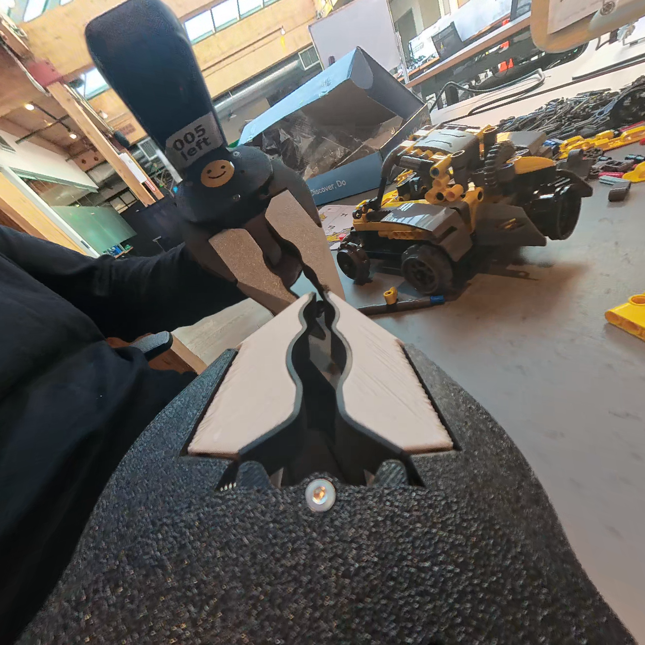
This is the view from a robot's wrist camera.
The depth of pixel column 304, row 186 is 19 cm.
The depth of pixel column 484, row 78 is 224 cm.
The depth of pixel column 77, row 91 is 438 cm.
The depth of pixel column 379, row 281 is 25 cm.
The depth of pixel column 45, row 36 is 327 cm.
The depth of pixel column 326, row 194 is 54 cm.
